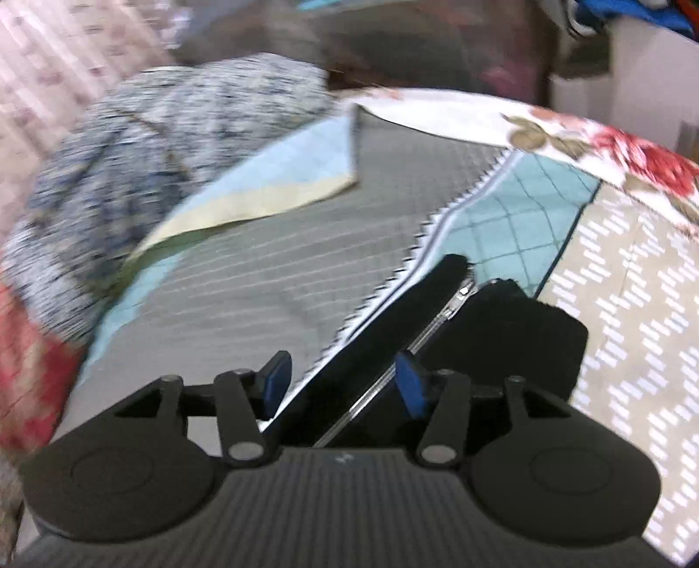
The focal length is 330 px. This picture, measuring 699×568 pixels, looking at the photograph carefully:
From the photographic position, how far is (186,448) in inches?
2.05

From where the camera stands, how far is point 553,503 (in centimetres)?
3.6

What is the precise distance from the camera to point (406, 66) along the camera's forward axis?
0.37m

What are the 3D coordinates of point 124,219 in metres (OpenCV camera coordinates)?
(-0.277, -0.079, 0.333)

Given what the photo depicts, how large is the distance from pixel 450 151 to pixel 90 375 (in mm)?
484

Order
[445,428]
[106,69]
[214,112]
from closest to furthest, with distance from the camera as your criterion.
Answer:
[445,428], [214,112], [106,69]

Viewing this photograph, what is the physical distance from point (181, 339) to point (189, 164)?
21.8cm

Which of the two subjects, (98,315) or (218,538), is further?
(98,315)

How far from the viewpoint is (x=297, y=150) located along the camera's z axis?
0.35 metres

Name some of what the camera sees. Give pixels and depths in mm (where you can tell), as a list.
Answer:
- floral sheet (568, 131): 274 mm
- open zipper (455, 302)
- bedspread (262, 284): 277 mm

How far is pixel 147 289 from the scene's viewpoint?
332mm

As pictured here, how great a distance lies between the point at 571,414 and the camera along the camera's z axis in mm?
61

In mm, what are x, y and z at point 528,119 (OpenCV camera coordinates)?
(218, -194, 304)

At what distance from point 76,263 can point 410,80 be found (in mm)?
508

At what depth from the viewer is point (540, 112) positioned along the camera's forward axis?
0.31 meters

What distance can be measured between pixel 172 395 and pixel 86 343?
37.9 centimetres

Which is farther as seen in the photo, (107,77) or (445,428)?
(107,77)

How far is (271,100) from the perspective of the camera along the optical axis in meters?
0.38
